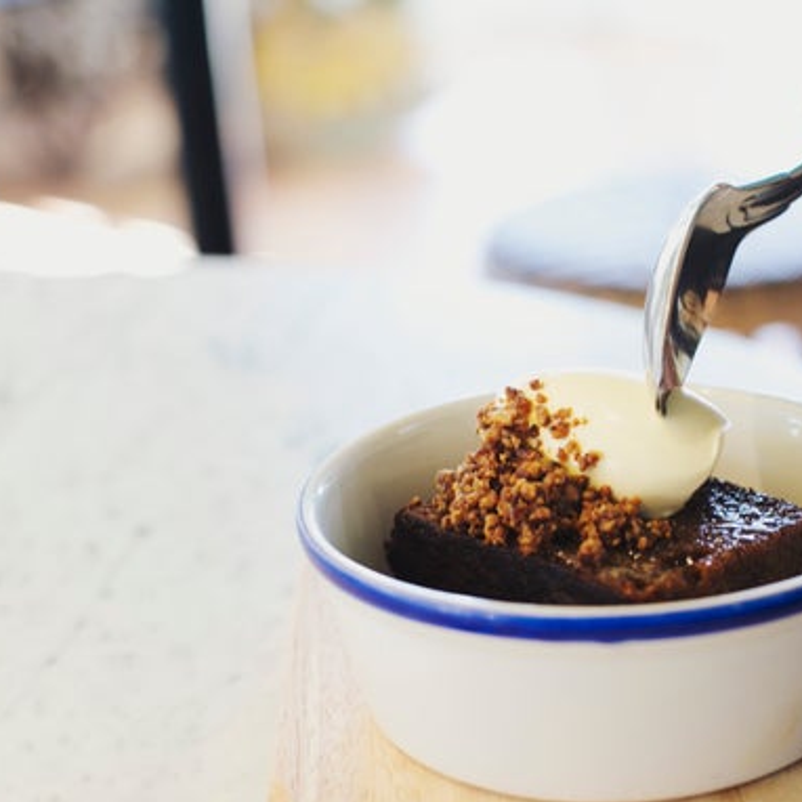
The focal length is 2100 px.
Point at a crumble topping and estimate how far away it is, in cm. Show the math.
Position in the image: (538, 486)
Edge pixels: (471, 454), (653, 544)
Size in the image = √((653 − 471)² + (544 − 454)²) = 203 px
Real size ≈ 5.4 cm
Depth = focal length × real size / size in the image = 2100 × 5.4 / 203 = 55.9 cm
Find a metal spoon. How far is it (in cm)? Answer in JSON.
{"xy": [719, 244], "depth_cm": 59.2}
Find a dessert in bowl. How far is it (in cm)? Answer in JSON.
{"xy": [618, 653], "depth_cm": 48.5}
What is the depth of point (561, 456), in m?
0.566
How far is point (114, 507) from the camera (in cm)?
70.8
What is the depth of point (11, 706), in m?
0.584
